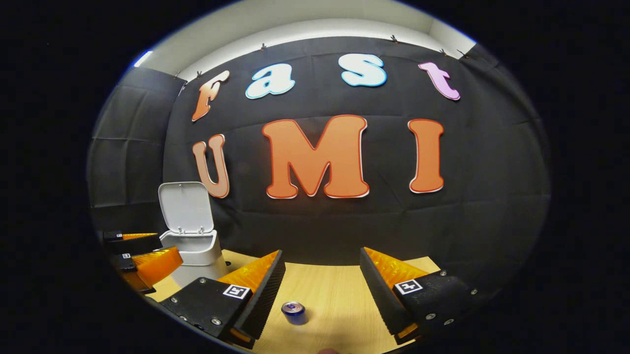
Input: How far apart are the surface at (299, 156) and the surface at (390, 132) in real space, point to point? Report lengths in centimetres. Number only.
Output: 31.7
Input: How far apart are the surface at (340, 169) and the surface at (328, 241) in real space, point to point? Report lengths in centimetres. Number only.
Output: 31.1
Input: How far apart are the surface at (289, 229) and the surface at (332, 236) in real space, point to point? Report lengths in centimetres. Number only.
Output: 16.8
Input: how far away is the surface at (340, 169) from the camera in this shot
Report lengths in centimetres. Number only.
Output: 49.6
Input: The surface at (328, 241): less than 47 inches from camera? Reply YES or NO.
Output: YES
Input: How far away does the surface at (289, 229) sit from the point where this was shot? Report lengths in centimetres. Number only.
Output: 58.3
